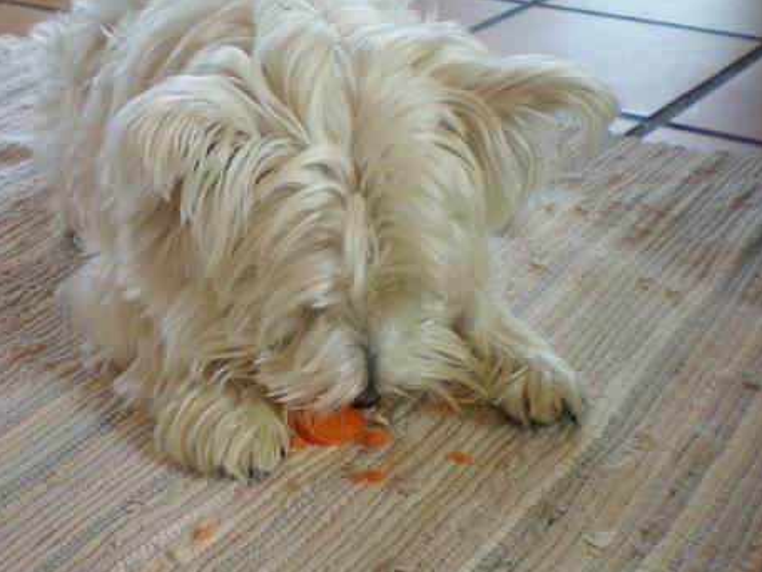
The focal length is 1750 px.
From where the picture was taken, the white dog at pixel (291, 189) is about 85.8 centimeters away.
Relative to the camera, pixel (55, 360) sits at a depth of 104.9 centimeters.
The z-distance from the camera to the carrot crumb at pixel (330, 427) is 95.3 centimeters.
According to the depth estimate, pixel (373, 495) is 91.6 centimeters from the camera.
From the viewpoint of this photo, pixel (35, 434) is 97.8 centimeters away.
